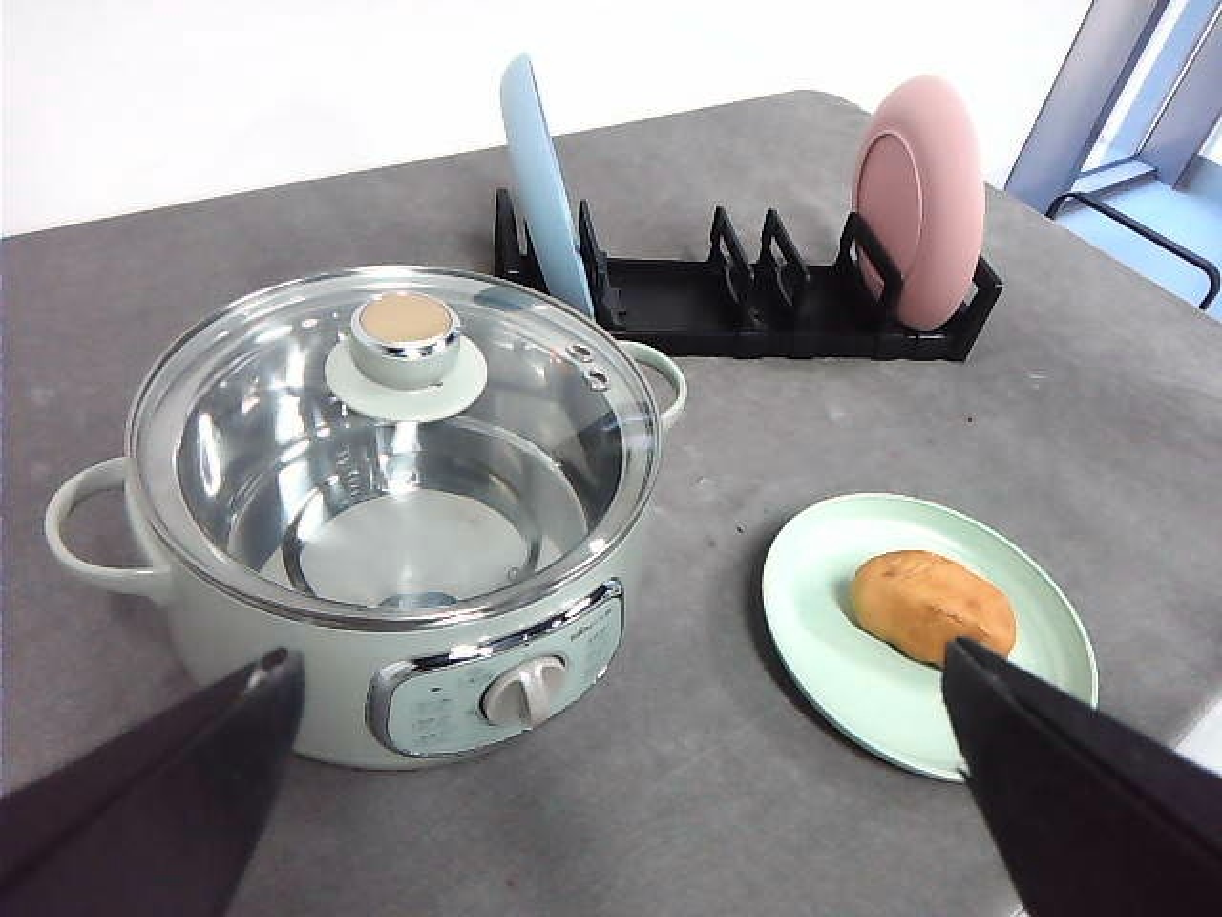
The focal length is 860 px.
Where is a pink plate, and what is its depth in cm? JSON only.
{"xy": [919, 190], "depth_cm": 65.1}
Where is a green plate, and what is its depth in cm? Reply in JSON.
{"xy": [881, 696], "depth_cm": 50.6}
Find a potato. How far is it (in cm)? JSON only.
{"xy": [919, 600], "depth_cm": 50.3}
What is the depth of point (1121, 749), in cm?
8.3
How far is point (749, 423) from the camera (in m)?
0.666
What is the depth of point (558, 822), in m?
0.429
